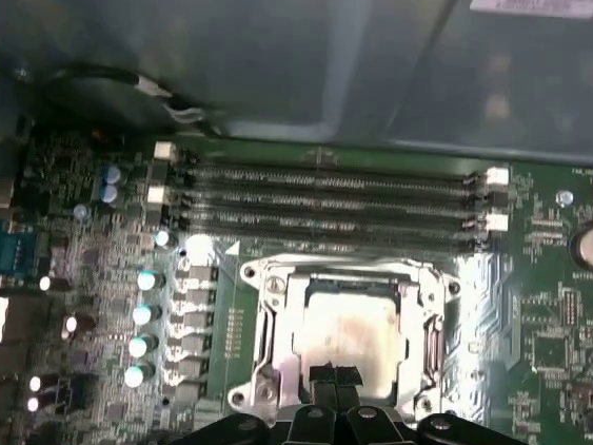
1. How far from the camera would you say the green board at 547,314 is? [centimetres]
Roughly 19.1 centimeters
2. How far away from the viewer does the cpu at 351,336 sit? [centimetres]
Roughly 18.3 centimeters
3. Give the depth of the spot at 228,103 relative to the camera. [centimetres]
Roughly 17.9 centimeters
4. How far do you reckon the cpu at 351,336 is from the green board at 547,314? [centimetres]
Roughly 9.4 centimeters
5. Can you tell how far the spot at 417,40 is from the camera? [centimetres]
Roughly 11.8 centimeters
